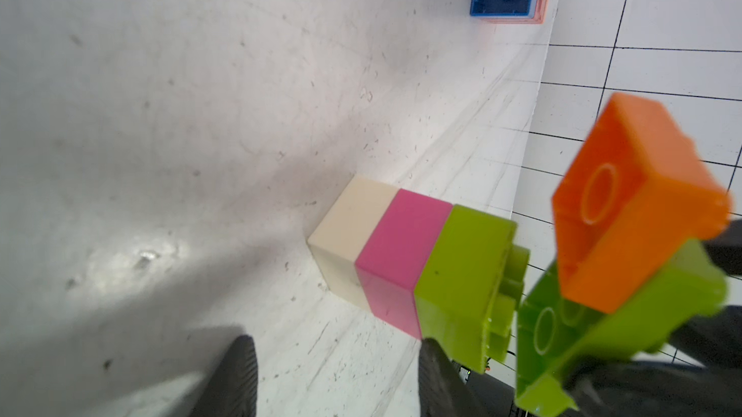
Q: Estimate how much forward motion is left before the fingertips draw level with the pink brick at (x=390, y=261). (in cm) Format: JSON
A: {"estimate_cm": 1.6}
Q: Alignment to the orange brick at (x=640, y=198), two components please: lateral and vertical. (in cm) Format: JSON Count right and up as positive.
A: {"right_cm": 4.9, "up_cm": 5.7}
Q: Tell me how the hand must move, in its own frame, to be at the small lime-green brick at (x=468, y=291). (in cm) Format: JSON Count right and up and forward as positive.
A: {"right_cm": 3.4, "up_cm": 1.8, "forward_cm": 0.4}
Q: How far do I shift left or right to line up with the pink brick at (x=390, y=261), in cm? Format: JSON Count right as positive.
A: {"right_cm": 1.5}
